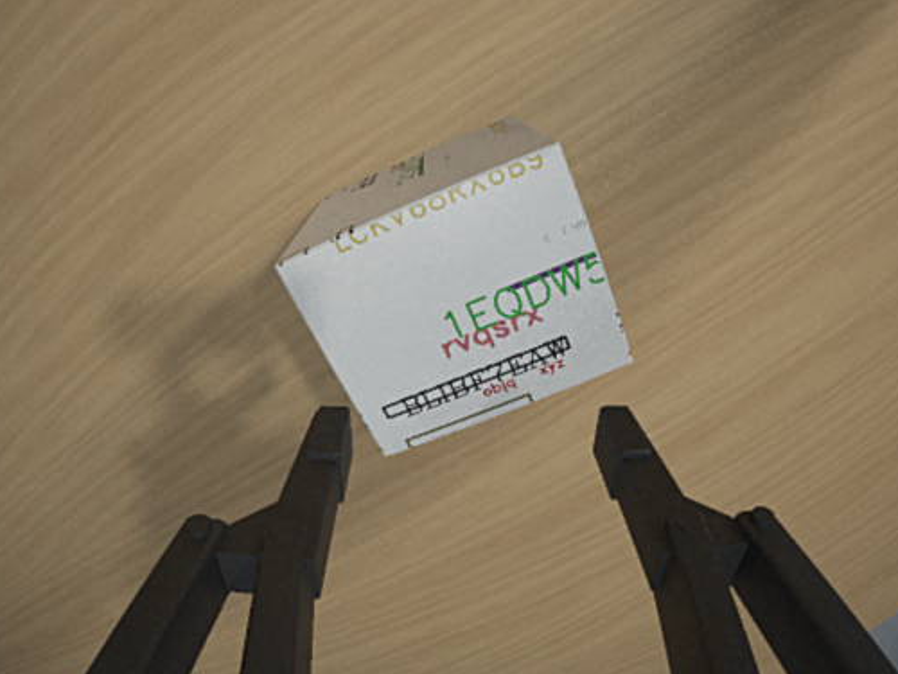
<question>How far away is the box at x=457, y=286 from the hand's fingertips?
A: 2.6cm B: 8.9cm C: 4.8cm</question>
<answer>C</answer>
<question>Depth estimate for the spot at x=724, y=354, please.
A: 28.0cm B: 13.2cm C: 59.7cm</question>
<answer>A</answer>
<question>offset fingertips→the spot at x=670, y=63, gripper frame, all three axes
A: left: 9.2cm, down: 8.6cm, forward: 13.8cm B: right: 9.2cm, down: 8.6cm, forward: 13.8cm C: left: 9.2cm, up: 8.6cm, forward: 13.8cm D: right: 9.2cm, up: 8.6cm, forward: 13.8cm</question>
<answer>D</answer>
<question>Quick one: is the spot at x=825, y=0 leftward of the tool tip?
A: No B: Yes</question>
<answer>A</answer>
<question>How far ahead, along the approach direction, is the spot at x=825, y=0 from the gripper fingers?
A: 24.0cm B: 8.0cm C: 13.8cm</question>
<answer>C</answer>
